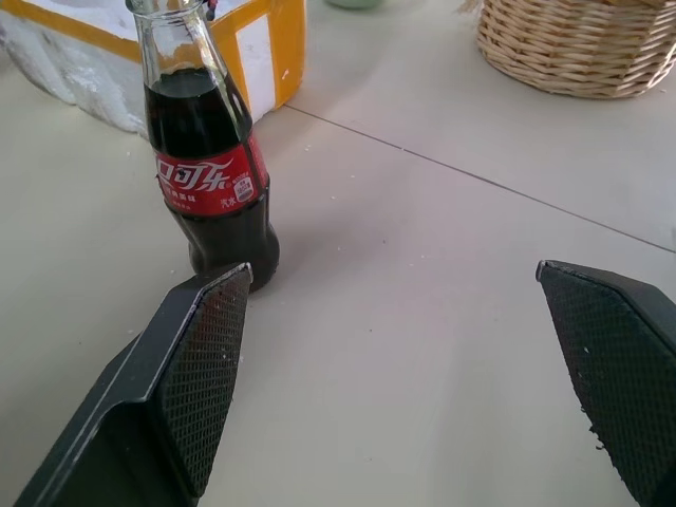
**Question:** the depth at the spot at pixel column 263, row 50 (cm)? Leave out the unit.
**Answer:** 31.9

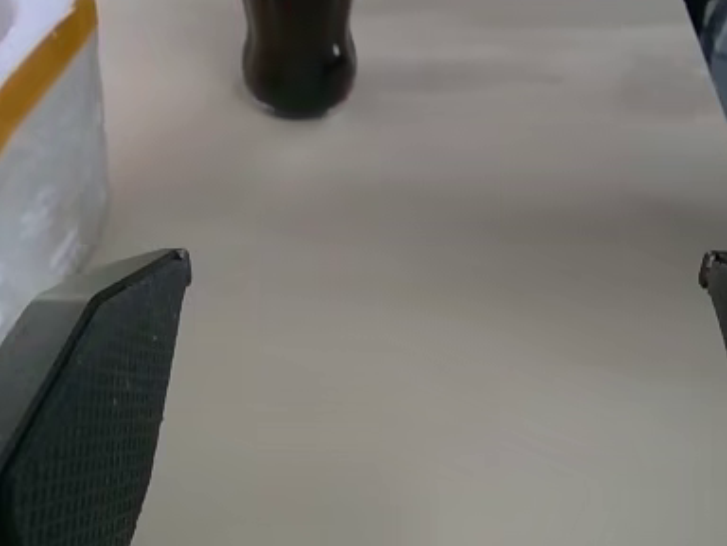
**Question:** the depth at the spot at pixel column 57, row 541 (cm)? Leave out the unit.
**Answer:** 6.6

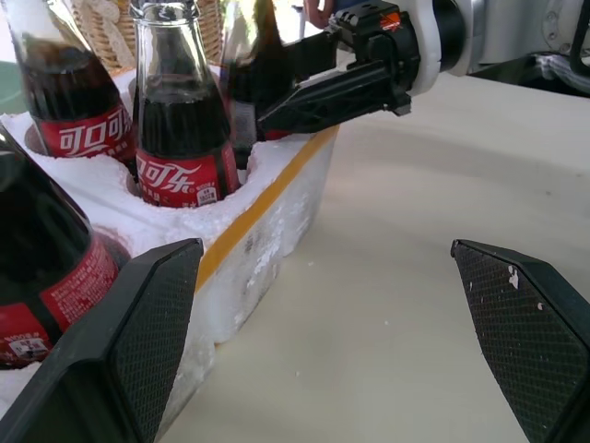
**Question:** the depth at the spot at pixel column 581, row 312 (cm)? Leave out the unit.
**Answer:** 6.4

